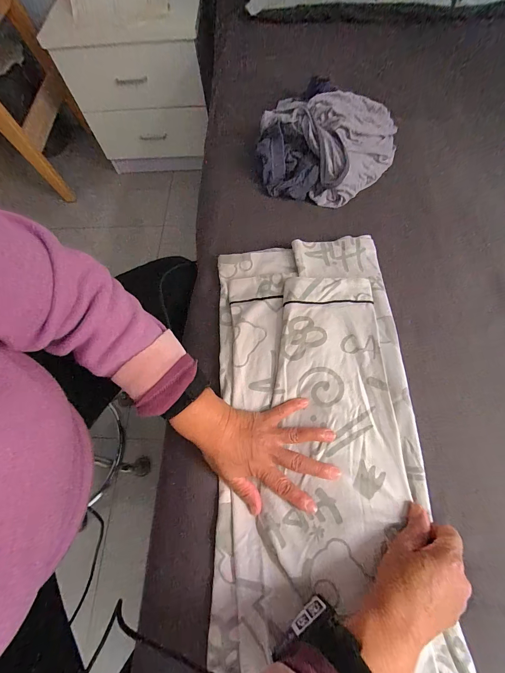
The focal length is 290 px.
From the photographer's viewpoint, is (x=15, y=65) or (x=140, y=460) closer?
(x=140, y=460)

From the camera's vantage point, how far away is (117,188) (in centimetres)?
137.4

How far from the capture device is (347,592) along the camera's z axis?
30.4 cm

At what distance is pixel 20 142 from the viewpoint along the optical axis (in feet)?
3.38

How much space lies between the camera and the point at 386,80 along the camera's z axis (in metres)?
0.82

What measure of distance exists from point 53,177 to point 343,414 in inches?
54.64

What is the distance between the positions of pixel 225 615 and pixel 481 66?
4.249 feet

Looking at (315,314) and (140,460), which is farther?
(140,460)

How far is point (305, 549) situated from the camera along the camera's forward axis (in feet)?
1.05

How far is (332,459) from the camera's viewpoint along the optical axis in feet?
1.18

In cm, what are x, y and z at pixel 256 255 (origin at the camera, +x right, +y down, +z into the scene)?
(0.6, -13.0, 46.8)

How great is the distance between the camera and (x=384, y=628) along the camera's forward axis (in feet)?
0.79

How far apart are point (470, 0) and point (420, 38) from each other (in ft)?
0.36

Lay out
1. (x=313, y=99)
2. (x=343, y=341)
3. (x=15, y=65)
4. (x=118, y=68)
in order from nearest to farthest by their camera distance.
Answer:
(x=343, y=341)
(x=313, y=99)
(x=118, y=68)
(x=15, y=65)

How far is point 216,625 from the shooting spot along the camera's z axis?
0.30m

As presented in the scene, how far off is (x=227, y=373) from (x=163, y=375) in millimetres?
115

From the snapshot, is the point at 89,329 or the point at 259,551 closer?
the point at 89,329

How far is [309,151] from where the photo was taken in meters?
0.50

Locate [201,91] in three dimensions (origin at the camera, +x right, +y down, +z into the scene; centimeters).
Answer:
(-17.4, -82.8, 98.3)

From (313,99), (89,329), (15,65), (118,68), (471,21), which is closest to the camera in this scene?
(89,329)

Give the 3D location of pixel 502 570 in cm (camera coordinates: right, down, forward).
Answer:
(27.0, 25.2, 31.3)

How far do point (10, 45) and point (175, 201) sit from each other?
29.80 inches

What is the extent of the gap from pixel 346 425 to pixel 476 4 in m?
1.05
